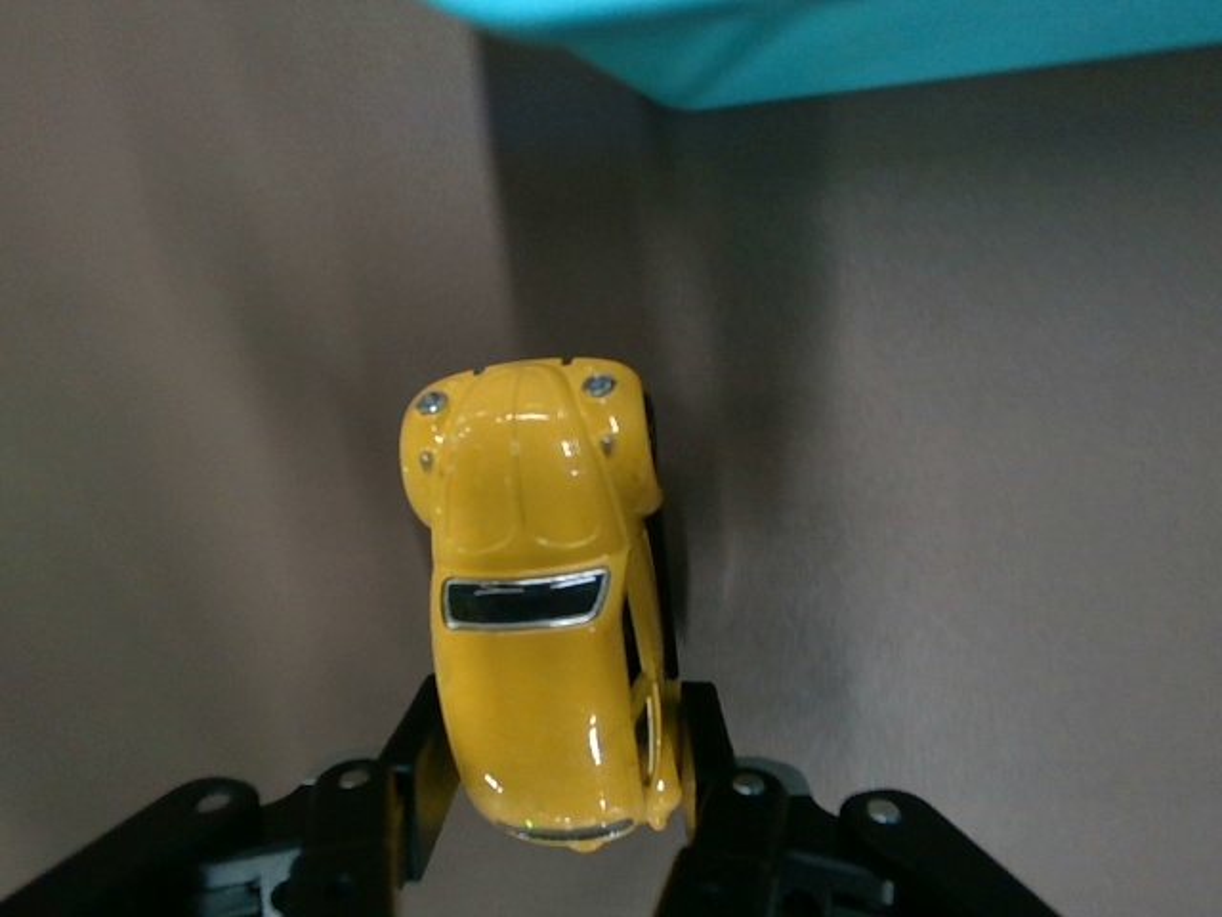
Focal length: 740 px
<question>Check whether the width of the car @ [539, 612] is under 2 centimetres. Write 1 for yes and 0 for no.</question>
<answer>0</answer>
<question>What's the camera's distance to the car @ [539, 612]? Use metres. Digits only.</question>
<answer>0.12</answer>
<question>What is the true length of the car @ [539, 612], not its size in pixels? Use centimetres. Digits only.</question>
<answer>9</answer>
